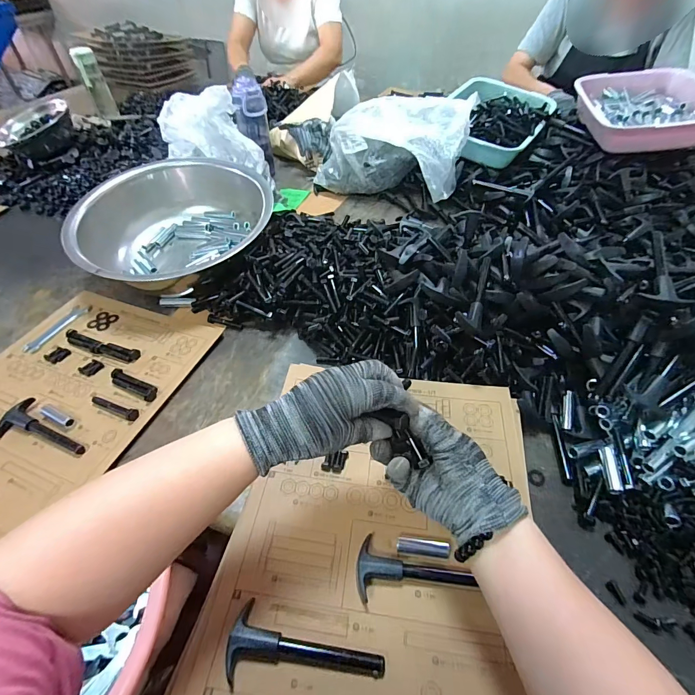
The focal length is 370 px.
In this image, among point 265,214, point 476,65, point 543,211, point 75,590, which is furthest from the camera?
point 476,65

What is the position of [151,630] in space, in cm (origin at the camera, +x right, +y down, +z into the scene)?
(-21.5, 31.1, 40.4)

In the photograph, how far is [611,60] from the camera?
1.224 meters

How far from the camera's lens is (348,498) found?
404mm

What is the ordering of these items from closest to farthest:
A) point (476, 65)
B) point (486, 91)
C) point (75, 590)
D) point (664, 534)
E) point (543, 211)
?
point (75, 590)
point (664, 534)
point (543, 211)
point (486, 91)
point (476, 65)

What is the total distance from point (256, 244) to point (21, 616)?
1.752 feet

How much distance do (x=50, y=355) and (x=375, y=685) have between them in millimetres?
616

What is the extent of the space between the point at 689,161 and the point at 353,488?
3.166ft

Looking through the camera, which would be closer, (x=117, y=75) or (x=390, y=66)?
(x=117, y=75)

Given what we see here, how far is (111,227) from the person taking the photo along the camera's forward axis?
675 millimetres

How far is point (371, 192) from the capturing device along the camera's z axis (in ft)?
2.967

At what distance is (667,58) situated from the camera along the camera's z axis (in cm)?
118.7

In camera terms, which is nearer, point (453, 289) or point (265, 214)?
point (453, 289)

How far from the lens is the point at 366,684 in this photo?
30.0cm

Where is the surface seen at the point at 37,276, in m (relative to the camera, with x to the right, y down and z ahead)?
(-0.613, -0.141, 0.726)

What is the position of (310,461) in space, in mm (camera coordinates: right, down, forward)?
(-43, 133, 430)

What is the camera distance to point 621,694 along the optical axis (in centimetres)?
21.0

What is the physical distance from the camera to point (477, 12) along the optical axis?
1.924 m

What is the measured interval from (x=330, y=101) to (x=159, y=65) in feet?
3.976

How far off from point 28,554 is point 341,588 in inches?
9.78

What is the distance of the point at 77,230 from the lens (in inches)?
24.89

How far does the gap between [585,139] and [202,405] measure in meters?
1.000

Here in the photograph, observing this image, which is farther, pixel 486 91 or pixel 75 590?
pixel 486 91
